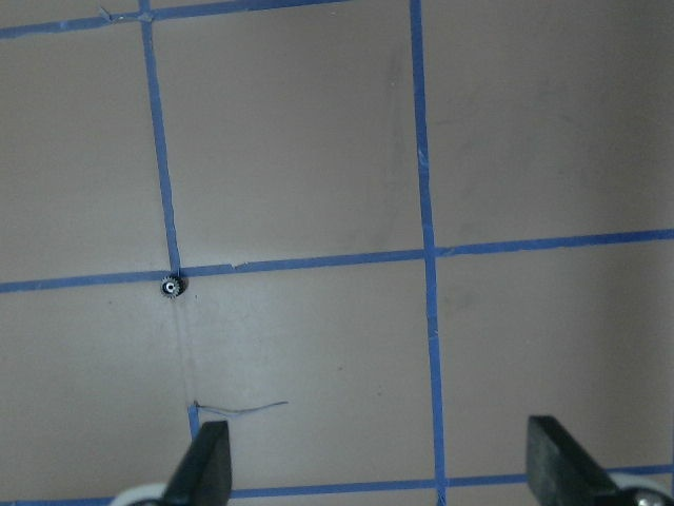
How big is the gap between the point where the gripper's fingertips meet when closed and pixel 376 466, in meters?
0.372

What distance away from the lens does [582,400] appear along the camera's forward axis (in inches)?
18.90

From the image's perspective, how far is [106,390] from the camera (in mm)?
490

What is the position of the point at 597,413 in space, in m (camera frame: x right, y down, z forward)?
(0.256, 0.157, 0.482)

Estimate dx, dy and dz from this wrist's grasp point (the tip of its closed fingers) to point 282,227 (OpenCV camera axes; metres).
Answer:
(-0.065, -0.083, 0.301)

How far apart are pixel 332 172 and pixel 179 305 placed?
0.196m

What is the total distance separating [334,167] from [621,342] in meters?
0.323

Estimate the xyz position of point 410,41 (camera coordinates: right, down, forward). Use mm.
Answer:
(64, -188, 433)

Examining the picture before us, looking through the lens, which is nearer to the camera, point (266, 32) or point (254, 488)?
point (266, 32)

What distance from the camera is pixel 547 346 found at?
1.550ft

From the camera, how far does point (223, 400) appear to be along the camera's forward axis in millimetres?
489

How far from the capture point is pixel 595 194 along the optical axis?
17.69 inches

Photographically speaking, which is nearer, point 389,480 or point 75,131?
point 75,131

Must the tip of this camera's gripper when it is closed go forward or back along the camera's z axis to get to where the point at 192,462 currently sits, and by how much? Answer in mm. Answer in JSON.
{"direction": "back", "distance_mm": 39}

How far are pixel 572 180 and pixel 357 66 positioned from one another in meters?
0.222

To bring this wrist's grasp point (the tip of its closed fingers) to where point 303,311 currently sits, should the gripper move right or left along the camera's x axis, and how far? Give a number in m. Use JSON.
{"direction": "left", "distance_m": 0.046}

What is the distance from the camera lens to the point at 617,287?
0.462 meters

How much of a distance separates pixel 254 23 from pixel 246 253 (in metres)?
0.207

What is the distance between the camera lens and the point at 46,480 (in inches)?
19.92

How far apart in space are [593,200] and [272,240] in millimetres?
300

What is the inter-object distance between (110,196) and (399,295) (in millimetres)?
290

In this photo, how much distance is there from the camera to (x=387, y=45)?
434mm

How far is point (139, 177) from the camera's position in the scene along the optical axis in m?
0.458

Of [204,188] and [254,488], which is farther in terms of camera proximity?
[254,488]

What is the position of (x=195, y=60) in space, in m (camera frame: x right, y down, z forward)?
(-0.129, -0.175, 0.441)
